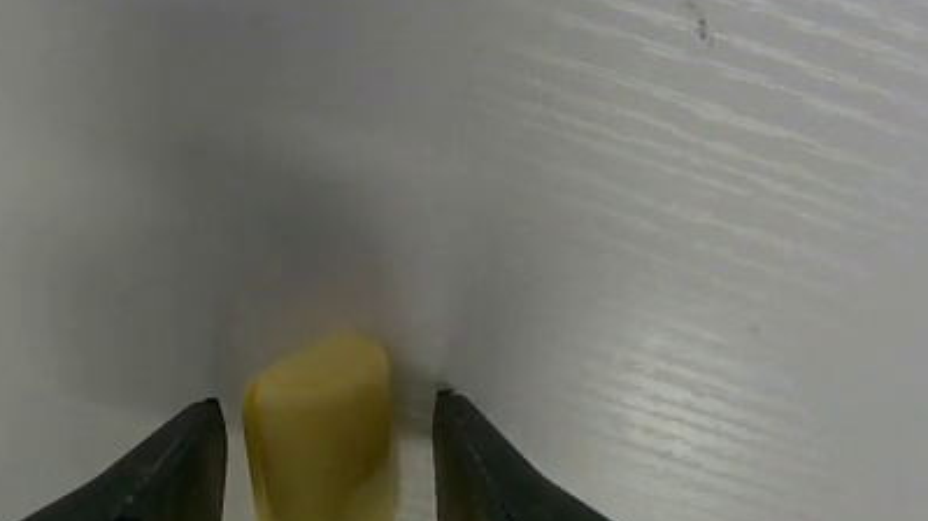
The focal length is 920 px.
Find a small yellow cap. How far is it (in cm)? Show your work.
Pixel: (319, 466)
Opposite edges: (248, 474), (395, 470)
Span in pixels = √((395 − 248)² + (474 − 470)²) = 147 px
Real span ≈ 2.3 cm
Distance = focal length × real span ÷ span in pixels = 920 × 2.3 ÷ 147 = 14.4 cm
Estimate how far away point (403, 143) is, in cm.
13.2
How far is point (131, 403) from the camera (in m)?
0.155
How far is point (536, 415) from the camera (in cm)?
14.8
